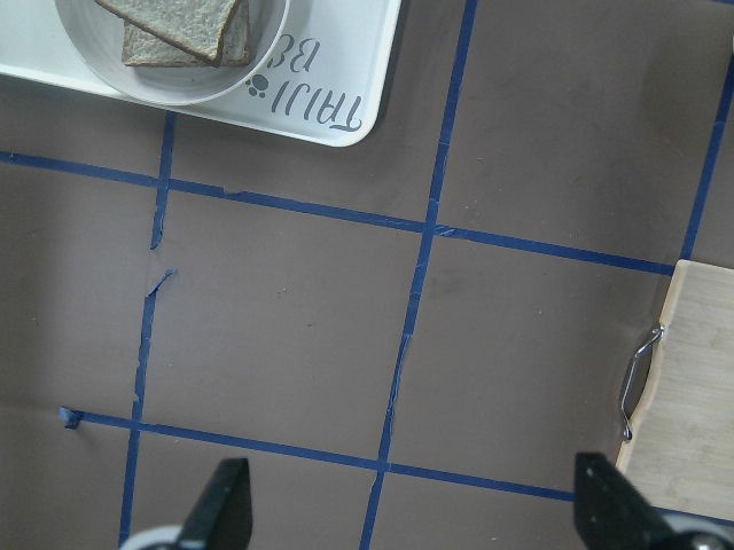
Question: Along the hand's own axes, what displacement gets it to the bread at (x=192, y=25)?
Options: 15 centimetres right; 23 centimetres up; 29 centimetres forward | 15 centimetres right; 23 centimetres down; 29 centimetres forward | 15 centimetres left; 23 centimetres down; 29 centimetres forward | 15 centimetres left; 23 centimetres up; 29 centimetres forward
Answer: 15 centimetres left; 23 centimetres up; 29 centimetres forward

